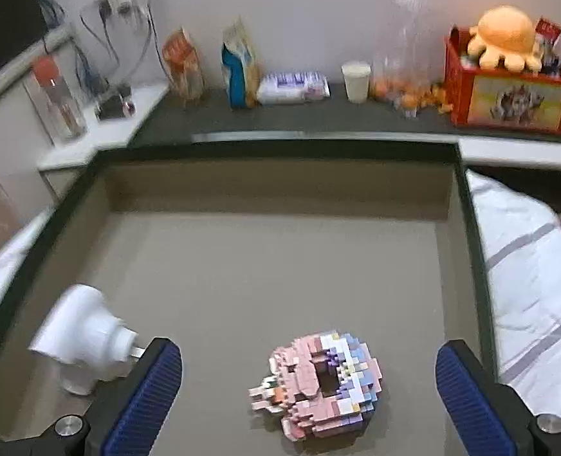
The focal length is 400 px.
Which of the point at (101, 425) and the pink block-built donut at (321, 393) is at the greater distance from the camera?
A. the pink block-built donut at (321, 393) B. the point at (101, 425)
A
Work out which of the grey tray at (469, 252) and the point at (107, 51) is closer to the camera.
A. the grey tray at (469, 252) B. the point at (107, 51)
A
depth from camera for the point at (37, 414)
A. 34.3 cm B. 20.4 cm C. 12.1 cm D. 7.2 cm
B
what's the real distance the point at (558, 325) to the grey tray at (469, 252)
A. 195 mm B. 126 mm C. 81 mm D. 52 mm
C
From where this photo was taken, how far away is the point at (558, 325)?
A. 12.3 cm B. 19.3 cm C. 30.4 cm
B
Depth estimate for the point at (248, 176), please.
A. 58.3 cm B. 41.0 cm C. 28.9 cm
C
